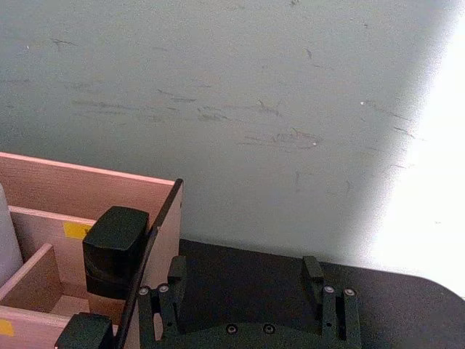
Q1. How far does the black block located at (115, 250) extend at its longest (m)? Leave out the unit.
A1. 0.053

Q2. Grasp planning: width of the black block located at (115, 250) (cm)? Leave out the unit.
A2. 3.4

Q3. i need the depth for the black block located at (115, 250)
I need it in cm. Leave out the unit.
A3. 15.3

